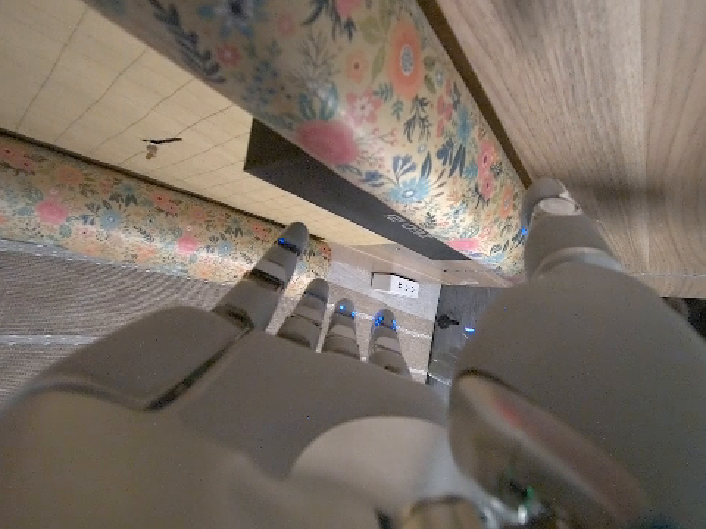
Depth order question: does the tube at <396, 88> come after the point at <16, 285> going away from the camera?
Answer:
no
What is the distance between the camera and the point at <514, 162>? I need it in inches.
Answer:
~9.2 in
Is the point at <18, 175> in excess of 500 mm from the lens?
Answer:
no
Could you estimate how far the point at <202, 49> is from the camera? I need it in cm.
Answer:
~8.5 cm
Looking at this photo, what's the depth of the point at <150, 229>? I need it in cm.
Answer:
~41.5 cm
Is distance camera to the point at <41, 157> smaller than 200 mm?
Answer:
no
